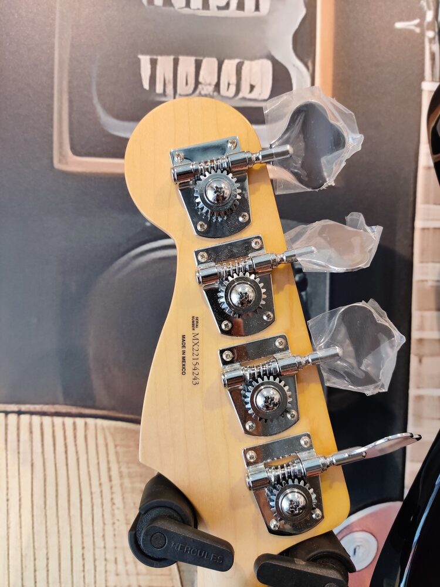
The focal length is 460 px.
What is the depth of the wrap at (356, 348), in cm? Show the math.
Endpoints: (349, 304), (375, 394)
Physical size: about 4.2 cm
Size in pixels = sqrt((375 - 349)^2 + (394 - 304)^2) = 94 px
Depth = focal length * physical size / size in pixels = 460 * 4.2 / 94 = 20.6 cm
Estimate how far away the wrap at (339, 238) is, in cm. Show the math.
Endpoints: (289, 249), (381, 227)
Physical size: about 4.2 cm
Size in pixels = sqrt((381 - 289)^2 + (249 - 227)^2) = 95 px
Depth = focal length * physical size / size in pixels = 460 * 4.2 / 95 = 20.3 cm
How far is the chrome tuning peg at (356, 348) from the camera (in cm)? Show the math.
Endpoints: (348, 305), (374, 394)
Physical size: about 4.1 cm
Size in pixels = sqrt((374 - 348)^2 + (394 - 305)^2) = 93 px
Depth = focal length * physical size / size in pixels = 460 * 4.1 / 93 = 20.3 cm
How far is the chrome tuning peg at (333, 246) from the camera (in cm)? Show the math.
Endpoints: (289, 249), (381, 227)
Physical size: about 4.2 cm
Size in pixels = sqrt((381 - 289)^2 + (249 - 227)^2) = 95 px
Depth = focal length * physical size / size in pixels = 460 * 4.2 / 95 = 20.3 cm
